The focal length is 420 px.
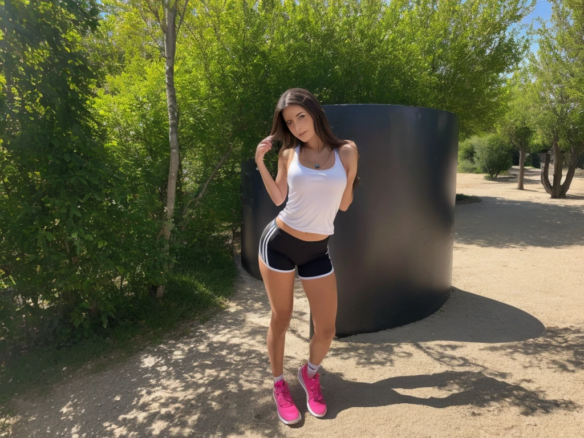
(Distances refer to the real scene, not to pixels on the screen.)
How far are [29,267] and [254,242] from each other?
2729 mm

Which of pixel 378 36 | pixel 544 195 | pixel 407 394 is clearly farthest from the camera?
pixel 544 195

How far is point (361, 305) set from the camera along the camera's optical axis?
3.48 metres

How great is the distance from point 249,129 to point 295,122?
3.15 metres

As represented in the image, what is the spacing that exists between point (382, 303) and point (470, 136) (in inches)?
483

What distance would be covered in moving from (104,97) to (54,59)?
239cm

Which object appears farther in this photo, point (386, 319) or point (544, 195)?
point (544, 195)

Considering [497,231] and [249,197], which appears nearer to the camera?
[249,197]

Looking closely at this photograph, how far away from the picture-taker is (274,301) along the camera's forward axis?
7.50 feet

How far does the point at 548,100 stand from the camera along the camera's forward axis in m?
12.7

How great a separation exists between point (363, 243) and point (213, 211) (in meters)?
3.13

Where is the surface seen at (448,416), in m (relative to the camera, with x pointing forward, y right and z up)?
(2.41, 0.90, -1.13)

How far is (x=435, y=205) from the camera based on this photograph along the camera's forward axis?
378 cm

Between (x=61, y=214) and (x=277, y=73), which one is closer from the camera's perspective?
(x=61, y=214)

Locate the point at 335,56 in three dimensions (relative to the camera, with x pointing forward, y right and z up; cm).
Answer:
(599, 62, 232)

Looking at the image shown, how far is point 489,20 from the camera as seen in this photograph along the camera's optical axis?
1045 centimetres

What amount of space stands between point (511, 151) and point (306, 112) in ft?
78.0

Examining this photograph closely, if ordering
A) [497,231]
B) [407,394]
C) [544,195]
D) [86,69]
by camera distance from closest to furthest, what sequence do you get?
[407,394] → [86,69] → [497,231] → [544,195]

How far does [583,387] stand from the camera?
2699mm

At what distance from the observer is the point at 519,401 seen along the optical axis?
2.55 metres

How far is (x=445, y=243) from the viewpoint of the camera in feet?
13.2

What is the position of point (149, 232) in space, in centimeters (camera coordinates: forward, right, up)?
(372, -126, -12)

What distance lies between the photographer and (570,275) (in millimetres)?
5449
